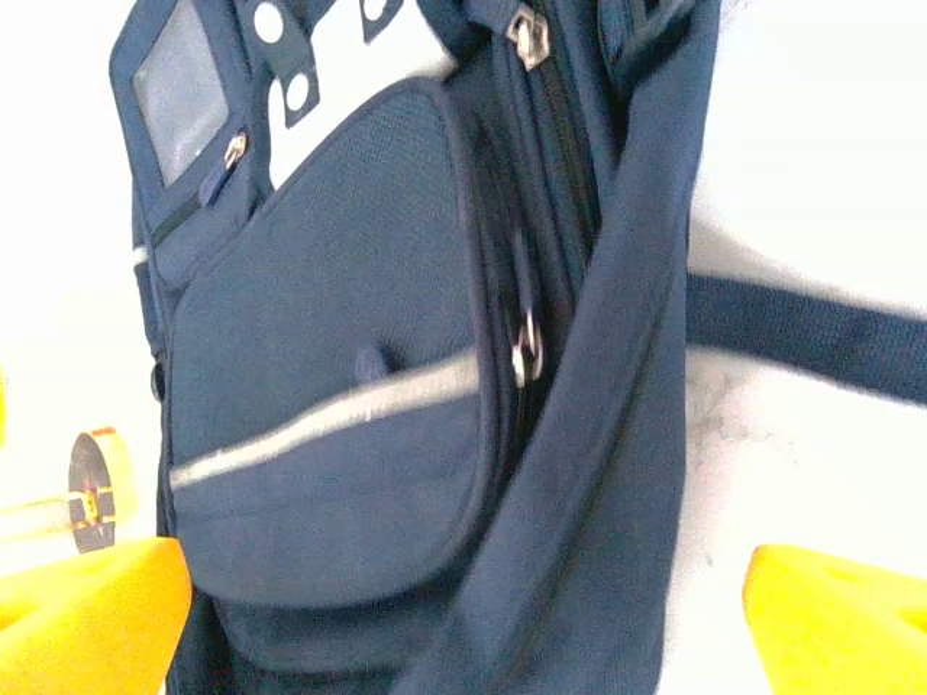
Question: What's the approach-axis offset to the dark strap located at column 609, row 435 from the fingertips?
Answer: The dark strap located at column 609, row 435: 2in.

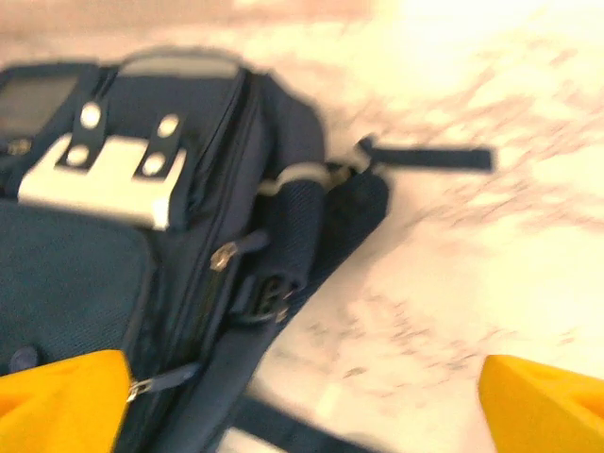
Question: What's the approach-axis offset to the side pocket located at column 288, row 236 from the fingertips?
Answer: The side pocket located at column 288, row 236: 6in.

